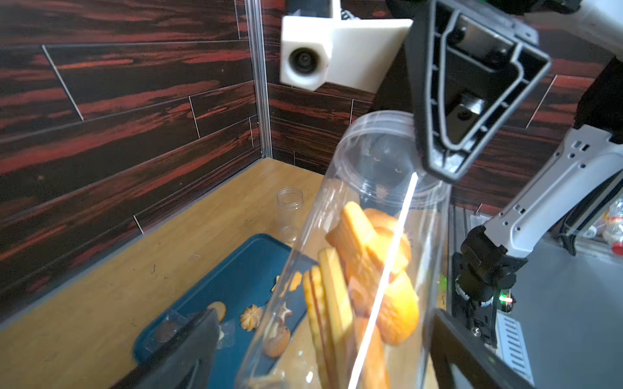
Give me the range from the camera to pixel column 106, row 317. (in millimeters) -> 395 mm.
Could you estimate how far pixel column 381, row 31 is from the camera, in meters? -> 0.125 m.
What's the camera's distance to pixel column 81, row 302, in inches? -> 16.3 in.
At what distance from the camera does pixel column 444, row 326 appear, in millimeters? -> 85 mm.
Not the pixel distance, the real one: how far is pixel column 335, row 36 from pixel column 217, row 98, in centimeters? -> 64.5 cm.
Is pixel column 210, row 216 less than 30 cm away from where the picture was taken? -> No.
